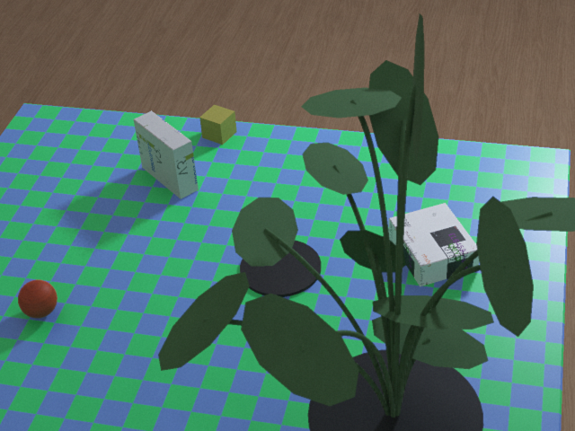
Which has the larger depth value, the box seen at [434, 243] or the block seen at [218, 124]? The block
Which has the larger depth value, the coaster seen at [284, 273] or pixel [281, 375]? The coaster seen at [284, 273]
Which has the larger depth value, pixel [65, 145] or pixel [369, 6]? Pixel [369, 6]
Which has the larger depth value, pixel [425, 322] or pixel [144, 127]? Pixel [144, 127]
